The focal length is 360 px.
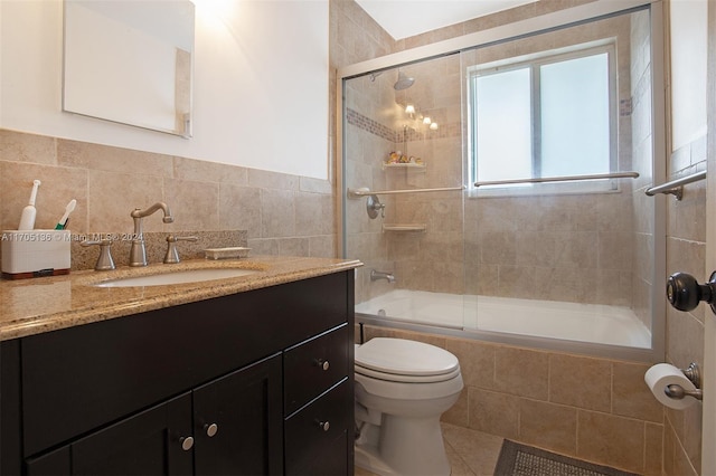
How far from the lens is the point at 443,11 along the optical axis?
2539 mm

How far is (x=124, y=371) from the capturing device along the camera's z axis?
610mm

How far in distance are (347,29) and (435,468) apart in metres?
2.54

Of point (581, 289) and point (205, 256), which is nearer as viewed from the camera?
point (205, 256)

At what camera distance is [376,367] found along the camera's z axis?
1470 millimetres

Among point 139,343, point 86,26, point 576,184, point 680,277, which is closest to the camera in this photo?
point 680,277

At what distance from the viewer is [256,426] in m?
0.85

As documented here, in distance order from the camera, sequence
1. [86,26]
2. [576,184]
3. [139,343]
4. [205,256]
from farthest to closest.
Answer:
[576,184], [205,256], [86,26], [139,343]

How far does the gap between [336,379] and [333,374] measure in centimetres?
2

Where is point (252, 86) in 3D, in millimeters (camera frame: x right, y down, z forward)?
(-480, -689, 1630)

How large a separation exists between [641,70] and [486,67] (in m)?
0.76

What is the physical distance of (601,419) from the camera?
157 centimetres

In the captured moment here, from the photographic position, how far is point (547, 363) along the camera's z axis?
168 centimetres

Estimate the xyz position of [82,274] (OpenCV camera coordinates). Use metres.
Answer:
(-0.75, 0.10, 0.97)

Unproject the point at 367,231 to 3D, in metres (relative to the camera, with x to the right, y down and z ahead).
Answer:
(0.07, -0.04, 2.53)

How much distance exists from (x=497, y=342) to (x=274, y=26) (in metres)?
1.92

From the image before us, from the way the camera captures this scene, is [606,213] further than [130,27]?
Yes

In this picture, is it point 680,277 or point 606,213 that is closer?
point 680,277

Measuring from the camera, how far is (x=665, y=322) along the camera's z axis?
1.48 metres

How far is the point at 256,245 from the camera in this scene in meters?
1.64

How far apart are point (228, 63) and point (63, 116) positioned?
2.25 ft

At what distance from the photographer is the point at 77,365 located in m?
0.55

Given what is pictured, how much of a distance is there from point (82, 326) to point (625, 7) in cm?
221
